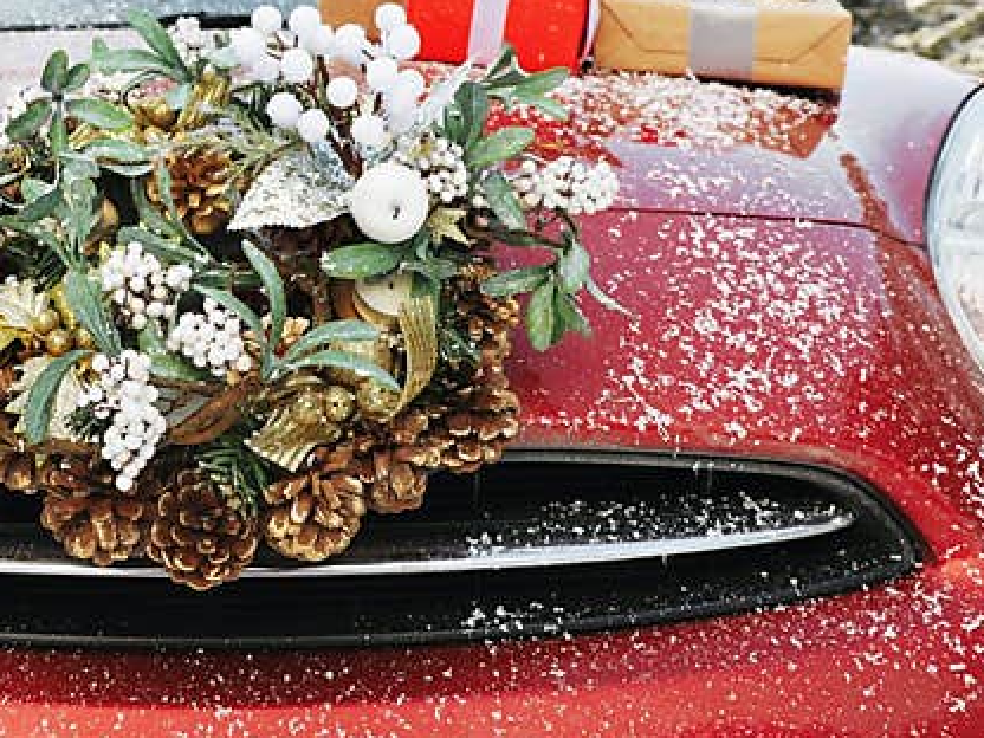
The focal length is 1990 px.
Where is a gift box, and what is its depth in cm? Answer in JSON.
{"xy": [724, 36], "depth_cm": 161.8}
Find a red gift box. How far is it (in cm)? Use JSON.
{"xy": [502, 5], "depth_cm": 159.0}
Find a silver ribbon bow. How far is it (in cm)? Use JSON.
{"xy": [732, 8], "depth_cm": 161.8}
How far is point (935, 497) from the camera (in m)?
1.21
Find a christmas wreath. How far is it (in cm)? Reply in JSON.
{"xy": [223, 289], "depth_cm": 116.2}
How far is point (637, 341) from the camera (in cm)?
123.4
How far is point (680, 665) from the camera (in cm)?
115.7
